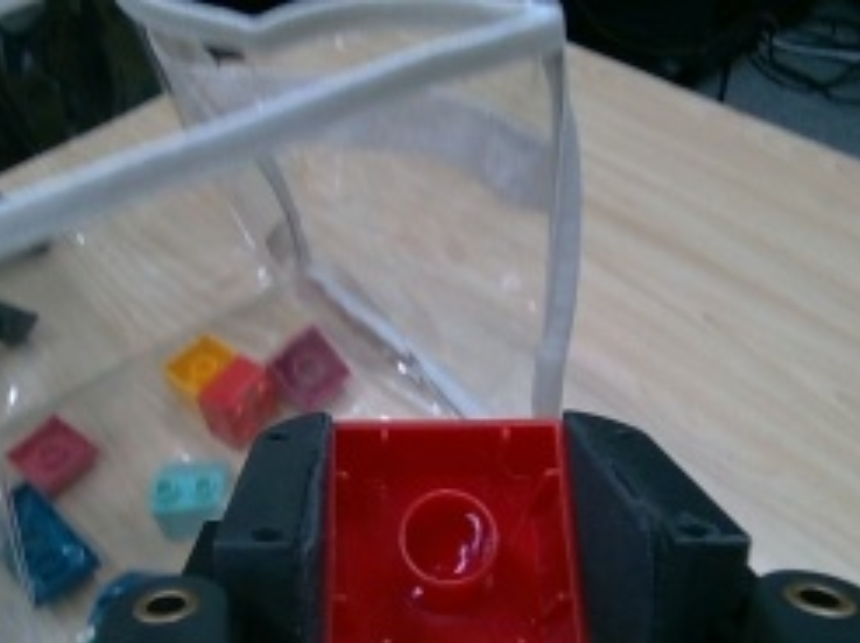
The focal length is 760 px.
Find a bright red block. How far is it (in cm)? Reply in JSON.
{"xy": [239, 396], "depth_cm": 35.2}
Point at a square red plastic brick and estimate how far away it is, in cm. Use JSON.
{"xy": [54, 456], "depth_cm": 36.5}
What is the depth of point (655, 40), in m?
1.63
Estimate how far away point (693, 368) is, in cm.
38.3
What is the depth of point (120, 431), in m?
0.38
